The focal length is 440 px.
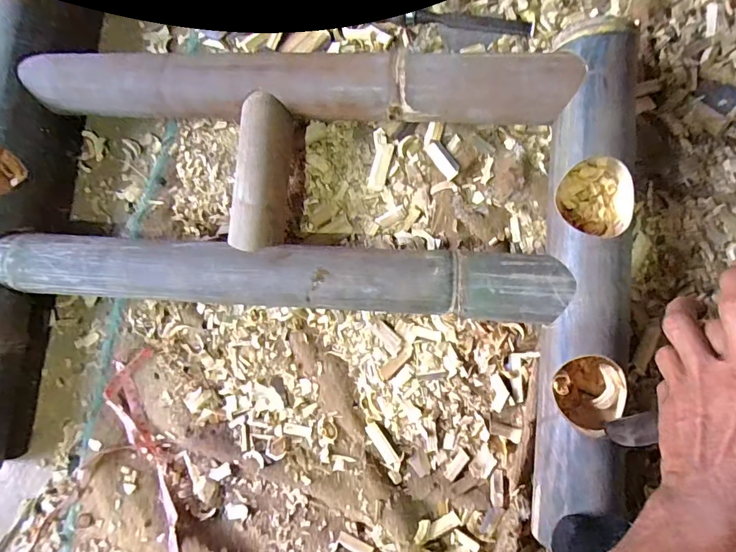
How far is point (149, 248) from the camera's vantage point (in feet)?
1.553

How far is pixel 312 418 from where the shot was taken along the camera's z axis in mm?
495

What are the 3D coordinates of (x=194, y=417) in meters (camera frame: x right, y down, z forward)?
(-0.188, 0.155, 0.503)

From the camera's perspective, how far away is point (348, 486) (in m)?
0.467

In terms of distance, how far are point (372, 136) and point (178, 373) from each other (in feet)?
1.138

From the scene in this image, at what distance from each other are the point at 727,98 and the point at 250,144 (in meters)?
0.507

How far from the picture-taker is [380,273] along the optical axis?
1.411ft

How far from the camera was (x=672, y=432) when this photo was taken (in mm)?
290

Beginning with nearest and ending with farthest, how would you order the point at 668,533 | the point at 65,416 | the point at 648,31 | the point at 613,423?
the point at 668,533 → the point at 613,423 → the point at 648,31 → the point at 65,416

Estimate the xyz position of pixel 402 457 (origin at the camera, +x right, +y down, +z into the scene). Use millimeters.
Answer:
(38, 193, 473)

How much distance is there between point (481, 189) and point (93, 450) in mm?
521

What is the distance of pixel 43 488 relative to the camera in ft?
1.733

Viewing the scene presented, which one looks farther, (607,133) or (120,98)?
(120,98)

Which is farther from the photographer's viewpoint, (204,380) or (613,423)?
(204,380)

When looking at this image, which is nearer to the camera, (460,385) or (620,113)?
(620,113)

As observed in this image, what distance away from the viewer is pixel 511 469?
44.6 cm

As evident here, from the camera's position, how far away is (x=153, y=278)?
470 mm

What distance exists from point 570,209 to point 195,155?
436 mm

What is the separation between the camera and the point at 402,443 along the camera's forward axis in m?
0.477

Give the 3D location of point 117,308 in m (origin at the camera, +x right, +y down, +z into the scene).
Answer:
(-0.286, 0.037, 0.536)

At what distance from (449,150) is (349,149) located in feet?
0.381

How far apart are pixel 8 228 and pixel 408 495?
1.713 feet

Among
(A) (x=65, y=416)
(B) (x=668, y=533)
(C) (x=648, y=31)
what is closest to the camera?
(B) (x=668, y=533)
